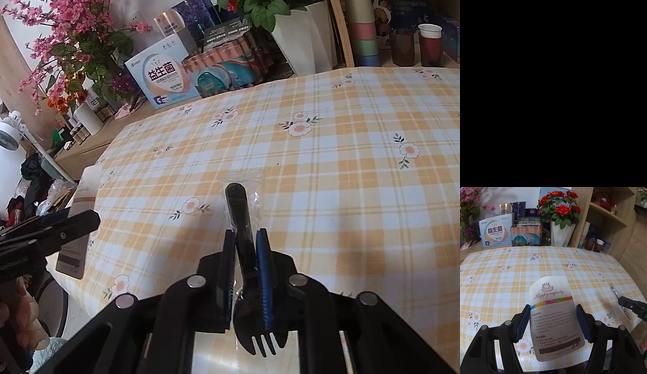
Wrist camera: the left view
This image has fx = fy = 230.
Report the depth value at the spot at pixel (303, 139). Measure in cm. 33 centimetres.
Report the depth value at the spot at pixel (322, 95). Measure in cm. 39 centimetres.
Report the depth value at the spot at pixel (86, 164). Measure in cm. 122 centimetres.
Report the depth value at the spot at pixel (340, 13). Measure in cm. 33 centimetres.
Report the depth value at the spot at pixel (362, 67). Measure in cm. 41 centimetres.
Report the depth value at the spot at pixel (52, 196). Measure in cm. 111 centimetres.
